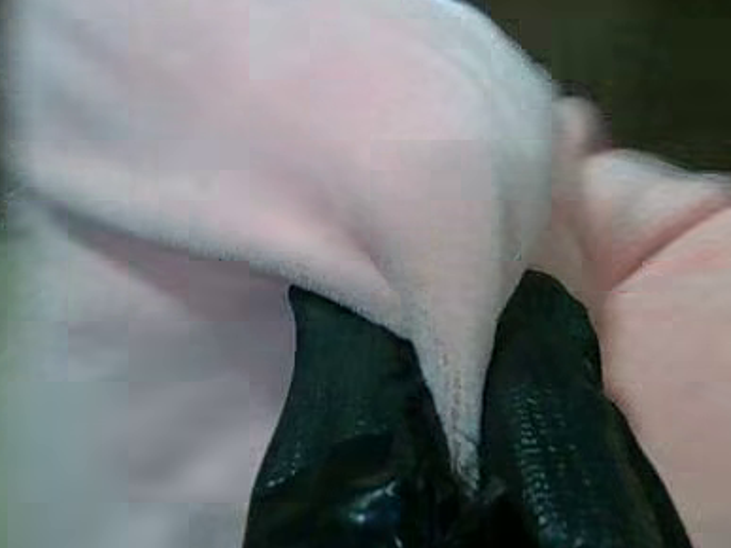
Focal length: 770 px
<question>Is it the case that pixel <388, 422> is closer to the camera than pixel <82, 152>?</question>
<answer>Yes</answer>
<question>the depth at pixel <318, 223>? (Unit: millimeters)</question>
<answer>80mm</answer>
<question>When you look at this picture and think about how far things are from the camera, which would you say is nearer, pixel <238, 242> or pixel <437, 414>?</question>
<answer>Pixel <437, 414></answer>
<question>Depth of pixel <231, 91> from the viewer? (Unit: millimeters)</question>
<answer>102mm</answer>
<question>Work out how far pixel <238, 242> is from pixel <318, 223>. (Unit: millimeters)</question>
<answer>15mm</answer>
